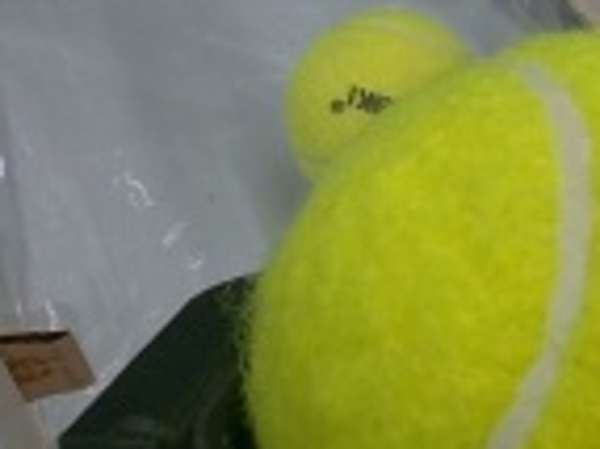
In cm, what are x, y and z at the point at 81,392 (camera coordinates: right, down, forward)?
(-6.2, 5.1, 29.2)

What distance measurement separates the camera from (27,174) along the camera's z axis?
1.139 ft

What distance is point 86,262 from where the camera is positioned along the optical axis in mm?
323

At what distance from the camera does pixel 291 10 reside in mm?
387

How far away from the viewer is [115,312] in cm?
31.0

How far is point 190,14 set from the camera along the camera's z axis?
1.275 feet

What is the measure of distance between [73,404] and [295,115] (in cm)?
10.9

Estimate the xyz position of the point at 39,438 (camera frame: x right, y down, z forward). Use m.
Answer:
(-0.070, 0.060, 0.275)

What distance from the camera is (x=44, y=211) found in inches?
13.28

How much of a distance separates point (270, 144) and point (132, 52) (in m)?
0.073

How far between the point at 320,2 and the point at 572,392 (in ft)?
1.151

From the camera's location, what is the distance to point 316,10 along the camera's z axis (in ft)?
1.265

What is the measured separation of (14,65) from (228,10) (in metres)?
0.082

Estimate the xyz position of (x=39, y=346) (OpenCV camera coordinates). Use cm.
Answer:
(-6.1, 3.0, 24.2)

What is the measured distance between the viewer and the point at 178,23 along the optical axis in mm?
387

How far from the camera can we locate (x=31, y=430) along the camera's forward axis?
0.269m

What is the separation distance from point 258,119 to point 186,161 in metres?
0.031
